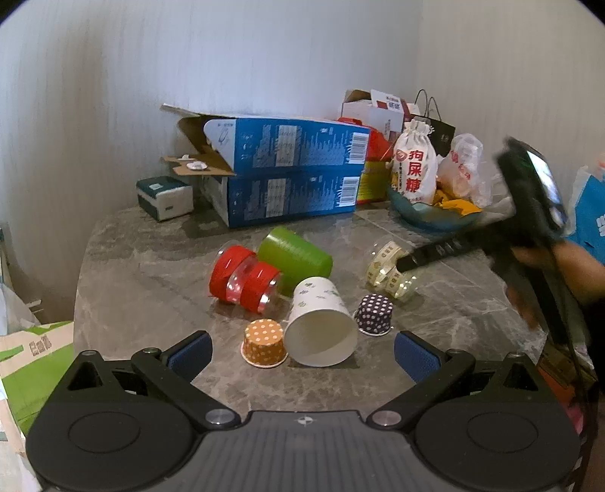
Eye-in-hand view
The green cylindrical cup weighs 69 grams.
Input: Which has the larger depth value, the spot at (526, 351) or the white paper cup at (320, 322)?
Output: The spot at (526, 351).
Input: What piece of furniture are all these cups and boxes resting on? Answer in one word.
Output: Table
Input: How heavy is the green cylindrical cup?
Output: 69 grams
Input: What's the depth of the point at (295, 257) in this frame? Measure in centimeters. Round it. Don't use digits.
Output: Thirty-four centimetres.
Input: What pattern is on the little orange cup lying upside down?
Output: White polka dots
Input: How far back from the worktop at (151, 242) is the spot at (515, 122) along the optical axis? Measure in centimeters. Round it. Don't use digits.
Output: Nineteen centimetres.
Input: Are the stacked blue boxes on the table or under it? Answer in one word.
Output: On
